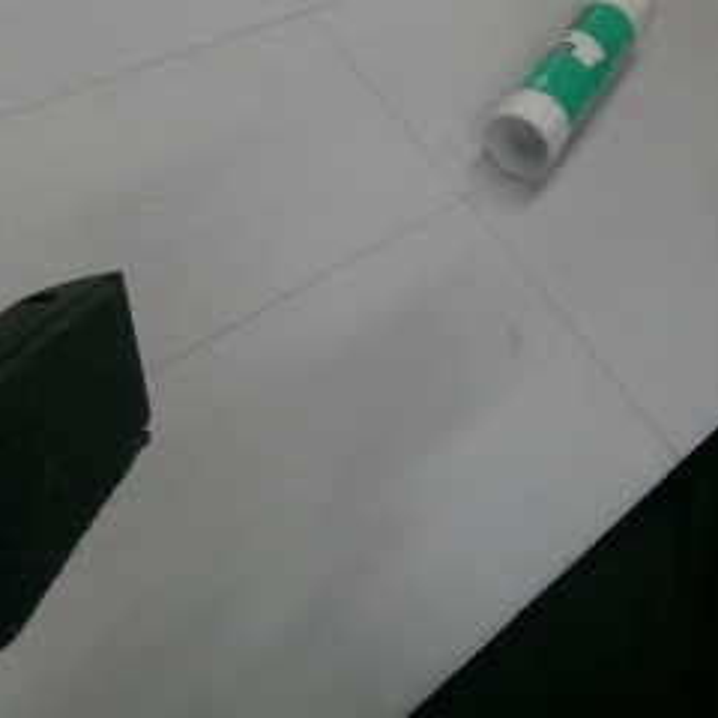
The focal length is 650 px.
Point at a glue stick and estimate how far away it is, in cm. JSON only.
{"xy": [539, 112], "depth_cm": 20.4}
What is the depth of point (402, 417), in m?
0.181
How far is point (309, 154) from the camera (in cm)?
20.8
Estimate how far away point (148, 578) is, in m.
0.151
